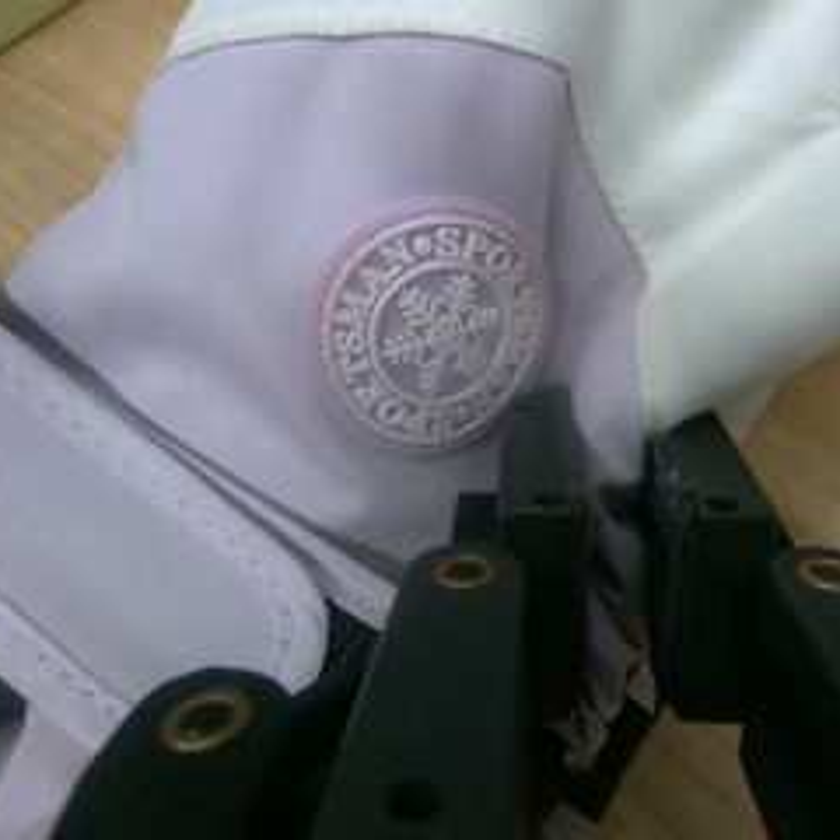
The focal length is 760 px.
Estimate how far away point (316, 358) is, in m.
0.087
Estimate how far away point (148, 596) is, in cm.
7.7
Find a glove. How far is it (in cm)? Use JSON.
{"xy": [442, 204], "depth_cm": 8.5}
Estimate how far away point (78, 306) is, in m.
0.085
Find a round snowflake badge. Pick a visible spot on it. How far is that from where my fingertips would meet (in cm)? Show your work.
Where the fingertips would meet: at (587, 463), depth ~ 11.2 cm
Round snowflake badge: at (439, 288), depth ~ 8.8 cm
Ahead = object depth - fingertip depth = 8.8 - 11.2 = -2.4 cm
Right of the fingertips ~ -1.9 cm
Down from the fingertips ~ -2.2 cm
Total distance = sqrt(ahead**2 + right**2 + down**2) = sqrt((-2.4)**2 + (-1.9)**2 + (-2.2)**2) = 3.8 cm
